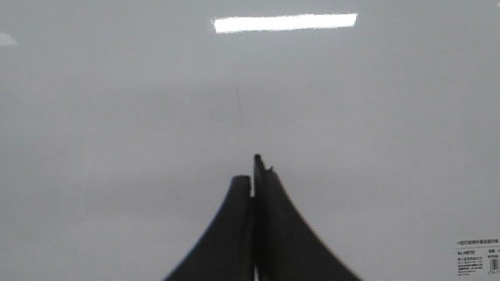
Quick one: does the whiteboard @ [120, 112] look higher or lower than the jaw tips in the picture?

higher

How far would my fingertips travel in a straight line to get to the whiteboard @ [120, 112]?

~21.8 cm

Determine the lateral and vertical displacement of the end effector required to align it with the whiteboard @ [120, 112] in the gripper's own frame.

left: 9.7 cm, down: 5.4 cm

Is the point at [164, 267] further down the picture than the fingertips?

yes

